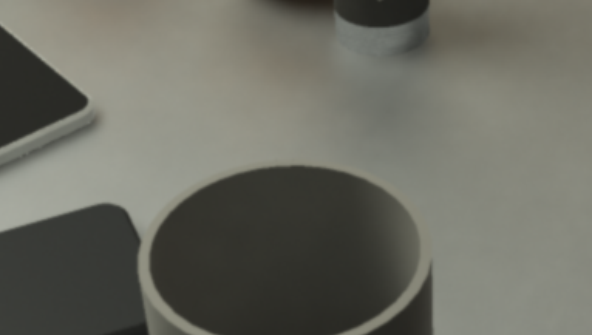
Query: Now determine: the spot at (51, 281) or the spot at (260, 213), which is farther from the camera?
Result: the spot at (51, 281)
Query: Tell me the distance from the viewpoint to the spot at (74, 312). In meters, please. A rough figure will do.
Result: 0.50 meters
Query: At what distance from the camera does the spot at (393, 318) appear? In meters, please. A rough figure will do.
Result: 0.37 meters
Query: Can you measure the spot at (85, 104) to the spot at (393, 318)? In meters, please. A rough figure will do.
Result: 0.27 meters
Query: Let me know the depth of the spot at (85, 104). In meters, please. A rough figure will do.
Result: 0.60 meters
